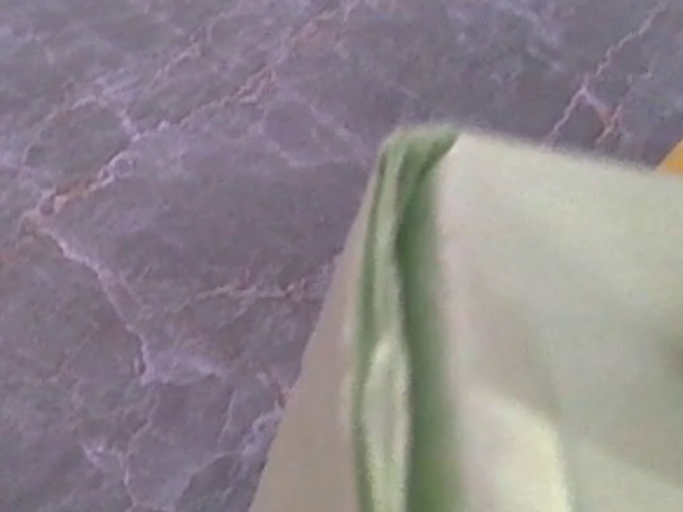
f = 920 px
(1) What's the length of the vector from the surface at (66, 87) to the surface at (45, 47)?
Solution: It comes to 0.015 m.
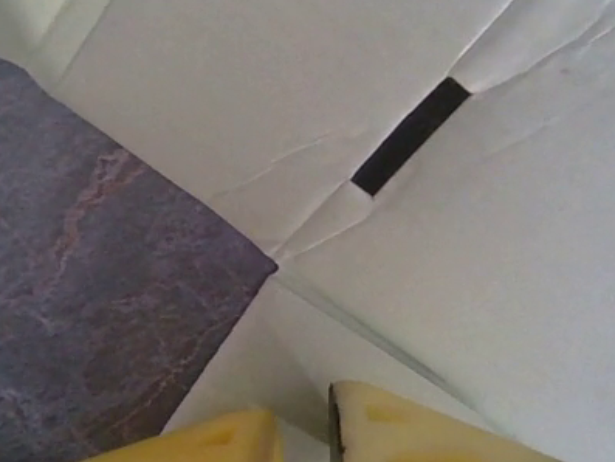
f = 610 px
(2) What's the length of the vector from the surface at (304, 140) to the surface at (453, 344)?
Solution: It comes to 0.041 m.
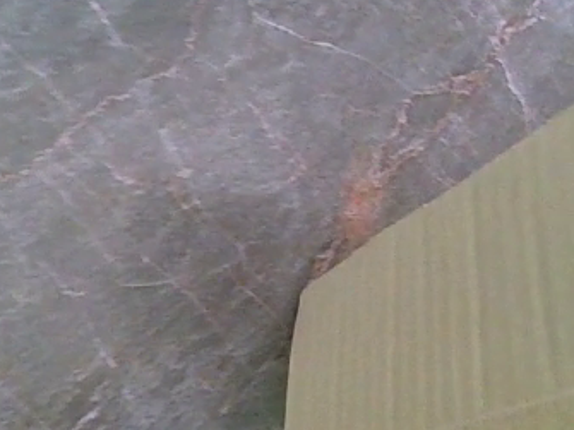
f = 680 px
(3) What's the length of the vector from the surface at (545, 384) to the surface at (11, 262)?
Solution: It comes to 0.084 m.
